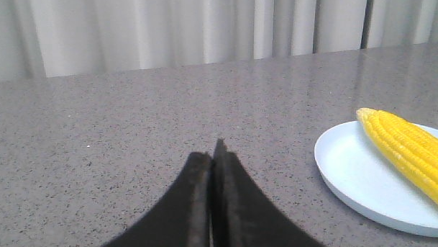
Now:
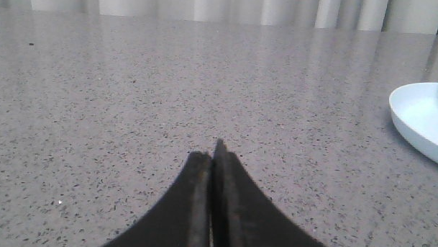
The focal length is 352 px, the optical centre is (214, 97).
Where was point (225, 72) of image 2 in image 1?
[175, 134]
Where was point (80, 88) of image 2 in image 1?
[40, 185]
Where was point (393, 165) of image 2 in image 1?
[320, 220]
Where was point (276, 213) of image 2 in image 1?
on the gripper
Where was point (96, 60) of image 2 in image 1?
[51, 143]
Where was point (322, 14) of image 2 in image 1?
[258, 46]
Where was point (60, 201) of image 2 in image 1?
out of view
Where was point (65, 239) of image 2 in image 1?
out of view
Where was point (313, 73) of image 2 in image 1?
[254, 121]
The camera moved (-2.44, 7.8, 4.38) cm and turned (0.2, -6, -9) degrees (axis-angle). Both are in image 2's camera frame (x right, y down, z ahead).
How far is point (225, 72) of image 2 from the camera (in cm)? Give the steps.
In image 1: (175, 134)
Lens distortion: small
Corrected for the turn = (175, 134) rotated by (-0.2, 6, 9) degrees = (207, 131)
Disparity in y = 131 − 72 = 59 px
Pixels from centre = 131 − 97 = 34 px
Depth = (focal length × move down − pixels from centre × move ahead) ÷ disparity = (352 × 7.8 − 34 × 4.38) ÷ 59 = (2745.6 − 148.92) ÷ 59 = 2596.68 ÷ 59 = 44.0 cm
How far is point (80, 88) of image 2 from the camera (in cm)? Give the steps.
In image 1: (40, 185)
Lens distortion: small
Corrected for the turn = (40, 185) rotated by (-0.2, 6, 9) degrees = (73, 158)
Disparity in y = 158 − 88 = 70 px
Pixels from centre = 158 − 97 = 61 px
Depth = (focal length × move down − pixels from centre × move ahead) ÷ disparity = (352 × 7.8 − 61 × 4.38) ÷ 70 = (2745.6 − 267.18) ÷ 70 = 2478.42 ÷ 70 = 35.4 cm
